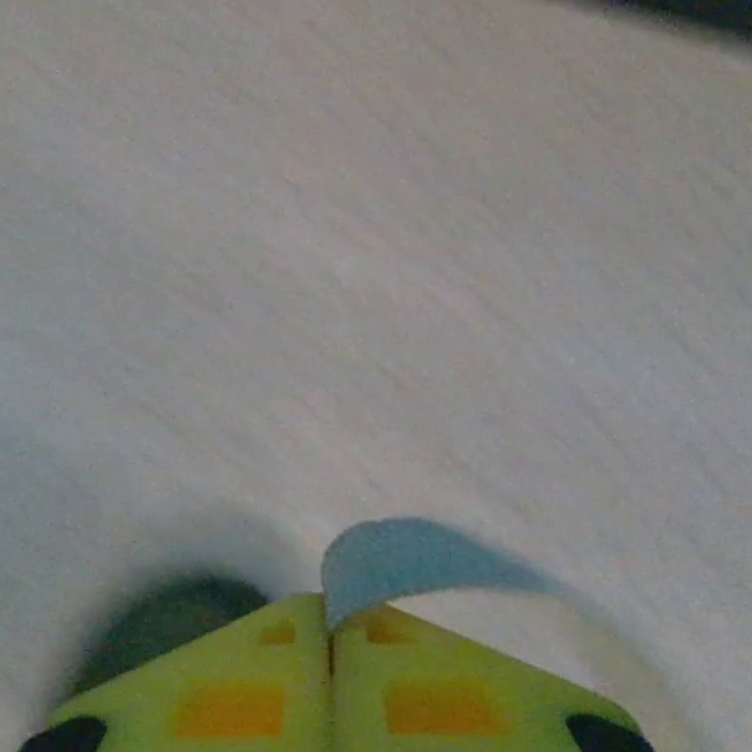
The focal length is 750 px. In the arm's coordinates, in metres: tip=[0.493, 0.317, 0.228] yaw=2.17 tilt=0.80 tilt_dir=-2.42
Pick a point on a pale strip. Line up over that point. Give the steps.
Pale strip: pixel (415, 556)
Going straight down, the gripper lands at: (404, 623)
Gap right in the image ≈ 0.006 m
Gap up in the image ≈ 0.025 m
Image right, in the arm's axes = (cos(yaw), sin(yaw)) = (cos(2.17), sin(2.17)) = (-0.564, 0.826)
Image up, in the arm's axes = (-sin(yaw), cos(yaw)) = (-0.826, -0.564)
Move = gap right × image right + gap up × image up = 0.006 × (-0.564, 0.826) + 0.025 × (-0.826, -0.564) = (-0.024, -0.009) m
Goal = tip + move = (0.493, 0.317) + (-0.024, -0.009) = (0.469, 0.308) m
Length of the move = √((-0.024)² + (-0.009)²) = 0.026 m
Lined up already (within 0.02 m)? 0.026 ≥ 0.02, so no
